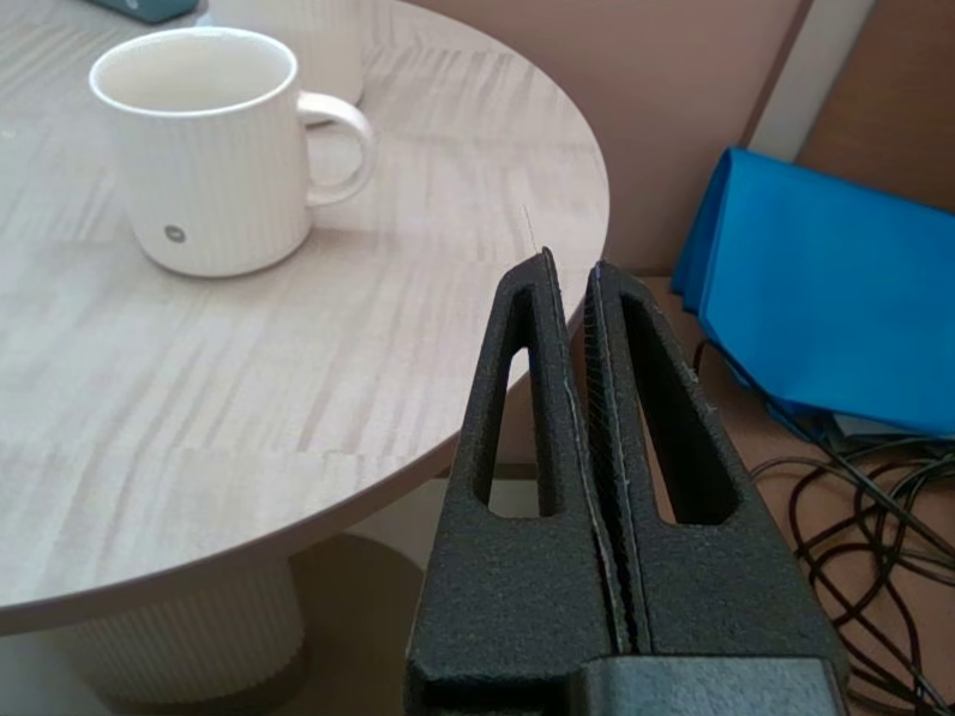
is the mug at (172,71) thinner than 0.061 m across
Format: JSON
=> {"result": false}
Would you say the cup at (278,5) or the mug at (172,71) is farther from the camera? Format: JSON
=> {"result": "cup"}
